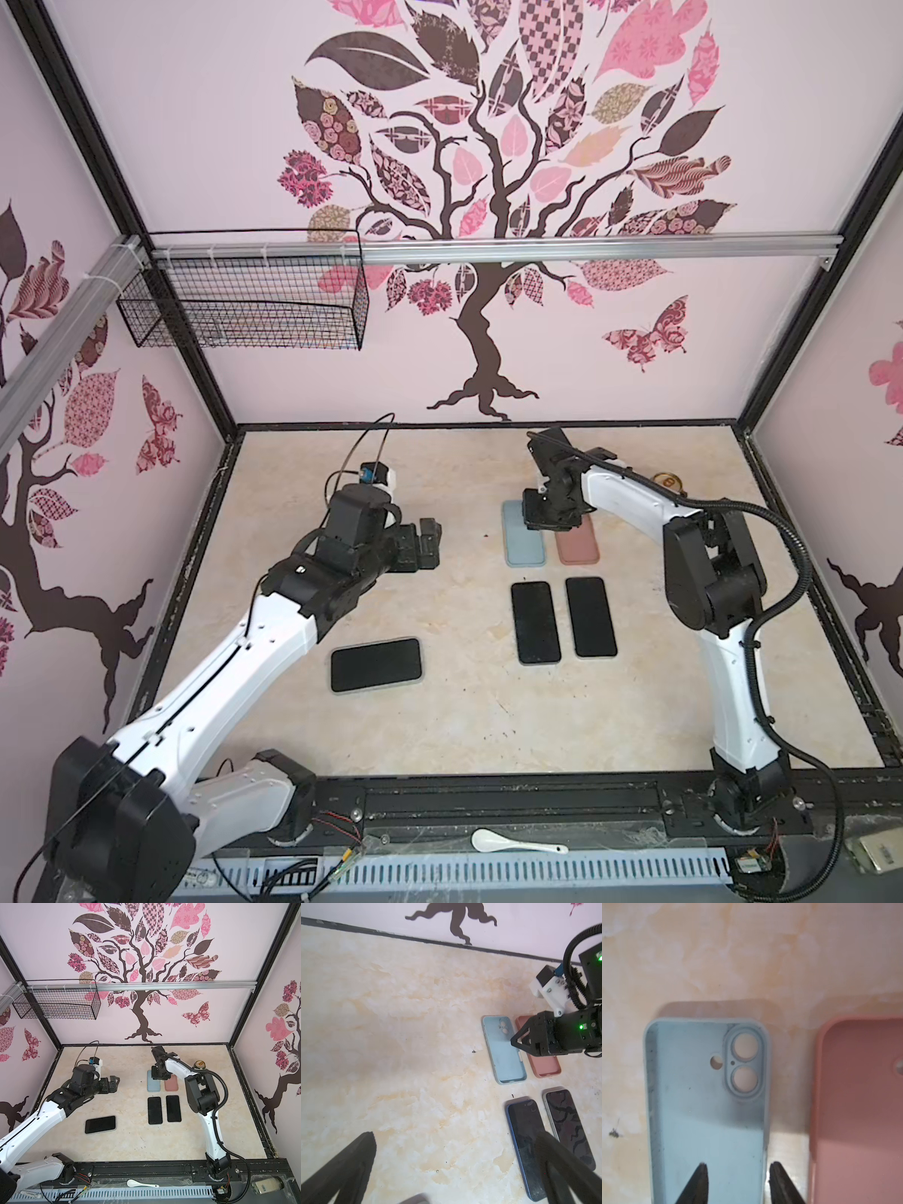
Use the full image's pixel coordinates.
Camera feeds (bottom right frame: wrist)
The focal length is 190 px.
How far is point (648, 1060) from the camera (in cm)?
11.7
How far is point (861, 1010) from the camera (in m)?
0.094
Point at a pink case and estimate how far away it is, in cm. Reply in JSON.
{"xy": [901, 1123], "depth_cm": 9.6}
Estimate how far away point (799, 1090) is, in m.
0.106
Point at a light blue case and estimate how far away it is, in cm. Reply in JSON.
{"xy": [709, 1123], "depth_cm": 11.7}
